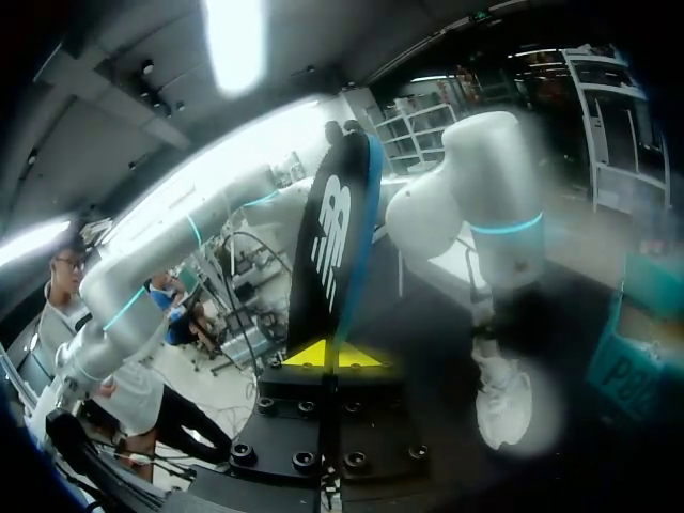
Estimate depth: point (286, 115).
388 cm
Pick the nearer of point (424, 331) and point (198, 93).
Point (424, 331)
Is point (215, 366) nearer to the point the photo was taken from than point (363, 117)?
Yes
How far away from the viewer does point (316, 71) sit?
370 cm
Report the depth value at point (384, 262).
96 cm
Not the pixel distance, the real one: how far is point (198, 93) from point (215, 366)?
403 cm
